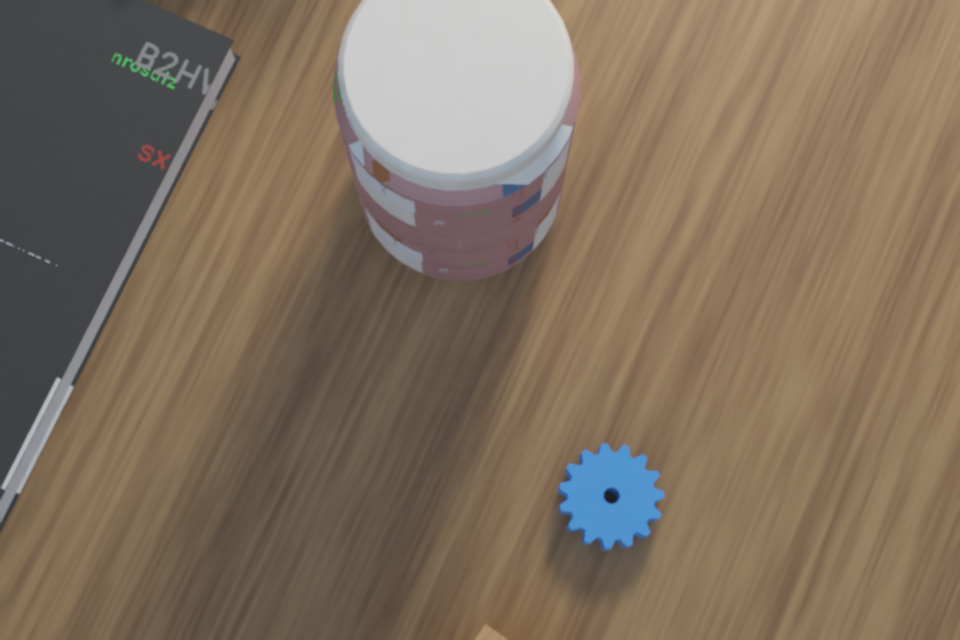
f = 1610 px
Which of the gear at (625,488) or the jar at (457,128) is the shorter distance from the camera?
the jar

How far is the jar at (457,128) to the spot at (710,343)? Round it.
18 cm

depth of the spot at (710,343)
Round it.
63 cm

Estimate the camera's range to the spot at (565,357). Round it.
63 cm

